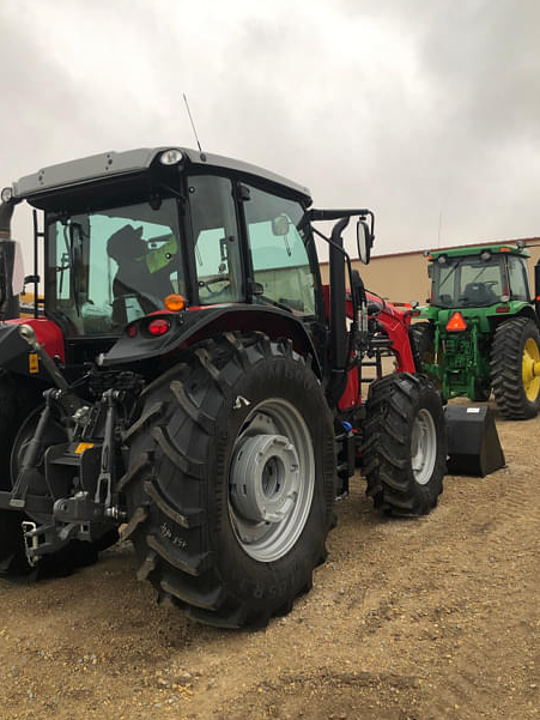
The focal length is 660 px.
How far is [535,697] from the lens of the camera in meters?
2.46

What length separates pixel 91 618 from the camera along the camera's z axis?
129 inches

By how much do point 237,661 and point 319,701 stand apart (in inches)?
17.9

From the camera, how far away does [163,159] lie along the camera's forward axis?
3.12 m

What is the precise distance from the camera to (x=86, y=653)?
9.62 feet

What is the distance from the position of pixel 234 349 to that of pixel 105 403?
2.16 feet

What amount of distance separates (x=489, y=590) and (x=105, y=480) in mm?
2056

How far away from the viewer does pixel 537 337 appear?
9995 millimetres

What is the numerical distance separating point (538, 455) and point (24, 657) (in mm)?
5441

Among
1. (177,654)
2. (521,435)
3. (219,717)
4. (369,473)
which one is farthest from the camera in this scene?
(521,435)

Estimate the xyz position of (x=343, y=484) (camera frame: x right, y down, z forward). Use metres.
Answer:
(0.47, 0.80, 4.23)

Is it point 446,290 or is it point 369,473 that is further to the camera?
point 446,290

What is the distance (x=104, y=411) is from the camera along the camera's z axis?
3169 millimetres

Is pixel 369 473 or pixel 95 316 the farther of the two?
pixel 369 473

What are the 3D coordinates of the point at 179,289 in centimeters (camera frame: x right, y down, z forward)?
(-46, -36, 336)

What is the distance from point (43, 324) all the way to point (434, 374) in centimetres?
706

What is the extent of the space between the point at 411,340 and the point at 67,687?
4465 millimetres

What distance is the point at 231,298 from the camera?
3603 millimetres

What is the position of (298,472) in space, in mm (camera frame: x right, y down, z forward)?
(156, 610, 3575)

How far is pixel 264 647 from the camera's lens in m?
2.91

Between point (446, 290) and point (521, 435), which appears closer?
point (521, 435)

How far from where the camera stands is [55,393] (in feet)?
10.9

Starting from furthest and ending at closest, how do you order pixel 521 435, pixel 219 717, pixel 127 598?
pixel 521 435 → pixel 127 598 → pixel 219 717
